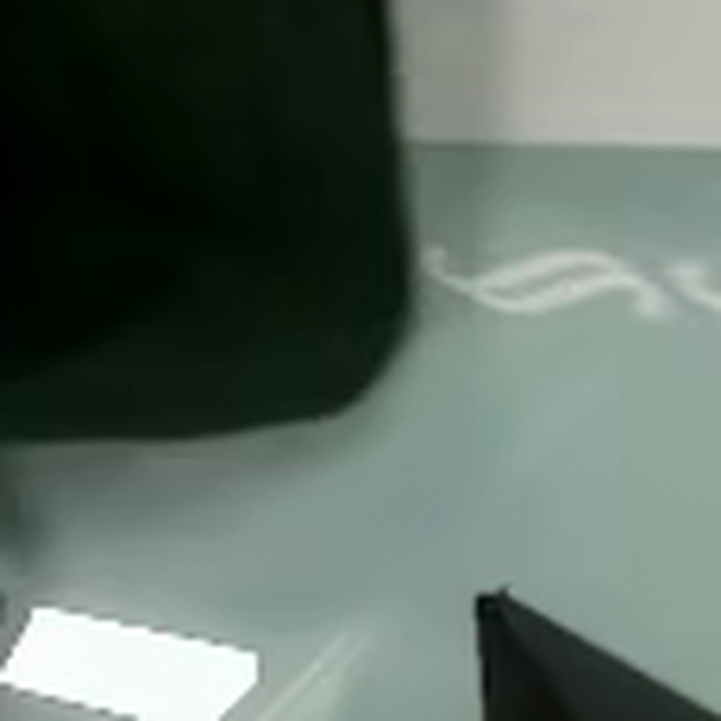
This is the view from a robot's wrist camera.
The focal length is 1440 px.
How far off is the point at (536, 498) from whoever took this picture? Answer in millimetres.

approx. 220 millimetres

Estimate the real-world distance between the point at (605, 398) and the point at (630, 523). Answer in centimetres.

approx. 1.9 centimetres

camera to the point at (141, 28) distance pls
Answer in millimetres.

approx. 220 millimetres

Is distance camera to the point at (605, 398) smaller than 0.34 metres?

yes

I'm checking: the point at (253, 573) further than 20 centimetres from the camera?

yes

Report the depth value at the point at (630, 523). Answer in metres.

approx. 0.214 metres

